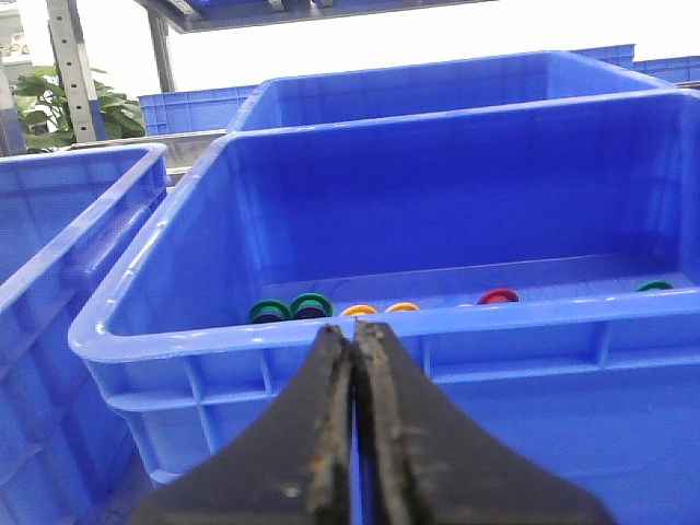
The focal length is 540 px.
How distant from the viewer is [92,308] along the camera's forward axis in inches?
9.31

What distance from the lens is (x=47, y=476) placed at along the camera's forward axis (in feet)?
0.913

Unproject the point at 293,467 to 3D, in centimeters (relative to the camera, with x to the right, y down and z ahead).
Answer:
(-0.7, 2.6, 6.2)

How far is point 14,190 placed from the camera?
494 mm

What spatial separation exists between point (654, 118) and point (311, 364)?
1.617 feet

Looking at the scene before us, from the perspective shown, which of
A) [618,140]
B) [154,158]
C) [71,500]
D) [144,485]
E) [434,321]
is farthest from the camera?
[618,140]

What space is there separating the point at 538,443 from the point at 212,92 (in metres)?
1.433

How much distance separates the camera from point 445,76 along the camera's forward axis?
747 mm

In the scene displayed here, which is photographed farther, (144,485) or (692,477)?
(144,485)

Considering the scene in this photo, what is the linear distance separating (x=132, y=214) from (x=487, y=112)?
306mm

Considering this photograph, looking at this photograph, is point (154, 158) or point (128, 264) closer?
point (128, 264)

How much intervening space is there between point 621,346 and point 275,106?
0.602m

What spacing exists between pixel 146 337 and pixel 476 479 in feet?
0.598

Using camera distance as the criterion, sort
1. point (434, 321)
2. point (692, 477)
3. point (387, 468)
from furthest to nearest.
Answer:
point (692, 477) → point (434, 321) → point (387, 468)

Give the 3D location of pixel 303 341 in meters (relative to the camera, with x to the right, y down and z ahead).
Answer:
(-0.018, 0.039, 0.204)

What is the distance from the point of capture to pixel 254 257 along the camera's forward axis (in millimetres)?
513

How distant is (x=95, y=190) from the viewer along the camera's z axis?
1.630ft

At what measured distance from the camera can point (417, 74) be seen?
74.7 cm

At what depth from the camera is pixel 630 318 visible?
20.6 centimetres

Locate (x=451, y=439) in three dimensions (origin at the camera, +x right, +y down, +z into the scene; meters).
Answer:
(0.013, 0.025, 0.069)

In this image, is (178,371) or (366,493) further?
(178,371)

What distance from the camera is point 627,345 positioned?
214mm
